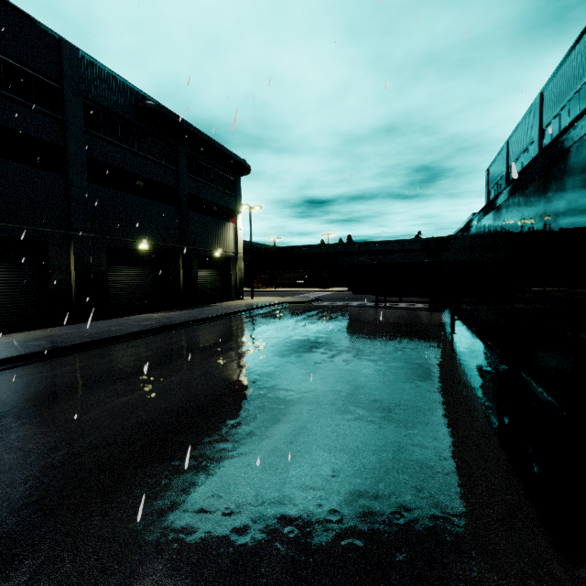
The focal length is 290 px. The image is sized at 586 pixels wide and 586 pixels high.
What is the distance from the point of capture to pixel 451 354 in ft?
31.7

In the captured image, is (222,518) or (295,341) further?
(295,341)

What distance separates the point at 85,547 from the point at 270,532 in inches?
72.4

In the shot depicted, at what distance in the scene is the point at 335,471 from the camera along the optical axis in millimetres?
4000

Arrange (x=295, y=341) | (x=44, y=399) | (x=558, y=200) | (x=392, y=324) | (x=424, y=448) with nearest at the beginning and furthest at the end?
(x=558, y=200)
(x=424, y=448)
(x=44, y=399)
(x=295, y=341)
(x=392, y=324)

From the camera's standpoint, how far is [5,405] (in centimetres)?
629

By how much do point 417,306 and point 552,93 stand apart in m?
16.4

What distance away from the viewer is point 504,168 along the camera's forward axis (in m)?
28.6

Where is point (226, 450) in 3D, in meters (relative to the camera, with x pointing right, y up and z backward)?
(-1.03, -2.43, -4.53)

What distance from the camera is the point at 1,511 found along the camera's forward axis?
339cm

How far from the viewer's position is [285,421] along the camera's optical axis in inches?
212

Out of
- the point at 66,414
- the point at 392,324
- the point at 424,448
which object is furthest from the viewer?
the point at 392,324

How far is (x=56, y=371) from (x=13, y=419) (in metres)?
3.34

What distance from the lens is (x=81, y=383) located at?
755 centimetres

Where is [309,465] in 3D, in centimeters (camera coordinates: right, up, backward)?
(24, -243, -412)

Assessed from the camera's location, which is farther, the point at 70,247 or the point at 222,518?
the point at 70,247

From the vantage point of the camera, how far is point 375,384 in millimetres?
7176

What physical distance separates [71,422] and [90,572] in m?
3.62

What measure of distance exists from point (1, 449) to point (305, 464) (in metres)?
4.82

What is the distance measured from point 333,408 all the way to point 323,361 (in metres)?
3.31

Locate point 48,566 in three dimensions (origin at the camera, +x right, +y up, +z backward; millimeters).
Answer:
(-2272, -2545, -2729)

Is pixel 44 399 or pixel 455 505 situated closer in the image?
pixel 455 505

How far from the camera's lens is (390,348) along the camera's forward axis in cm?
1065
